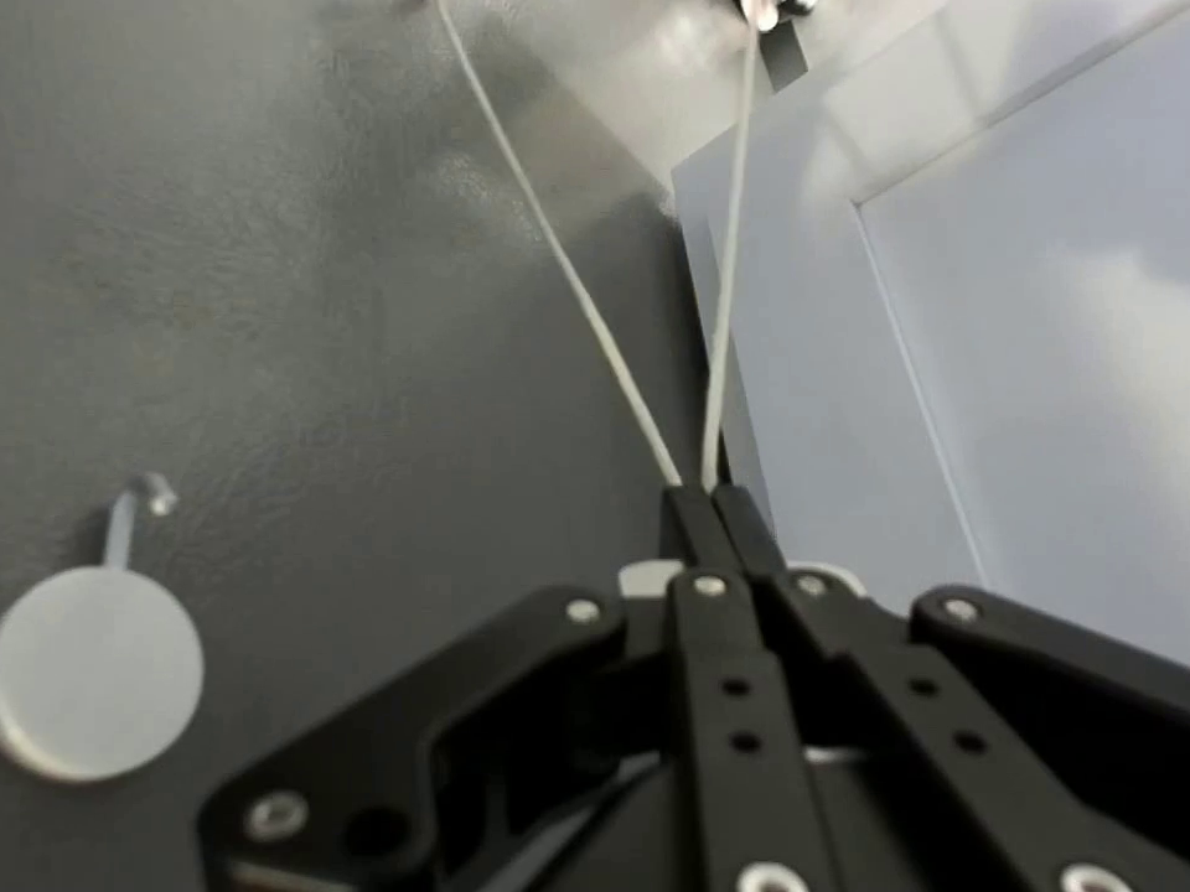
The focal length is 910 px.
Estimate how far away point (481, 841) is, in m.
0.104
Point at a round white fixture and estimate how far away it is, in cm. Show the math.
Pixel: (89, 674)
Edge pixels: (46, 579), (191, 720)
Size in the image = sqrt((191 - 46)**2 + (720 - 579)**2) = 202 px
Actual size ~ 3.3 cm
Distance = focal length * actual size / size in the image = 910 * 3.3 / 202 = 14.9 cm
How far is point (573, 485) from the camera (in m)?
0.286
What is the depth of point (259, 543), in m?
0.186
